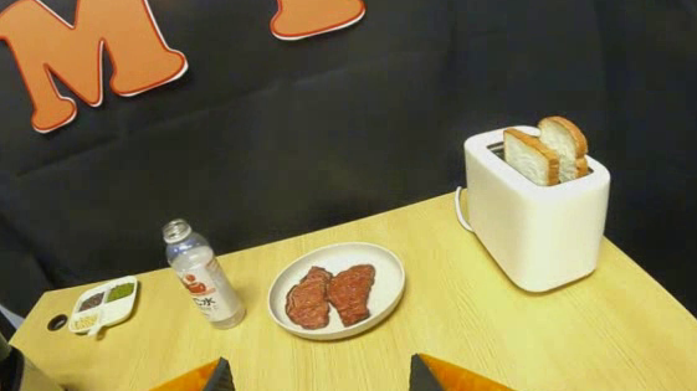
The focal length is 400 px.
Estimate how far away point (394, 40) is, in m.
0.613
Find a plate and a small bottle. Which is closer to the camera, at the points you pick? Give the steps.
Plate: at (338, 256), depth ≈ 61.0 cm
Small bottle: at (189, 252), depth ≈ 49.2 cm
Compare the depths: 49.2 < 61.0
Answer: small bottle
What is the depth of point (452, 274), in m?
0.510
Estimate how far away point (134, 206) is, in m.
0.746
